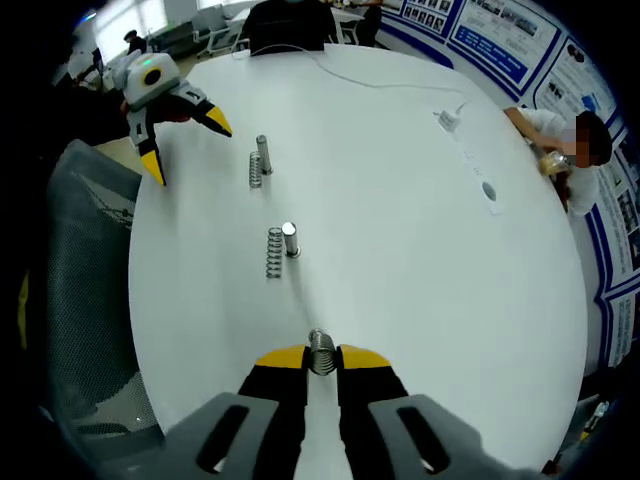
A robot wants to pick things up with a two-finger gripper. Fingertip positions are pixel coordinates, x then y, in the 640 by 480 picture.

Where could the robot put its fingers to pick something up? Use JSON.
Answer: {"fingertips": [[246, 155], [284, 153]]}

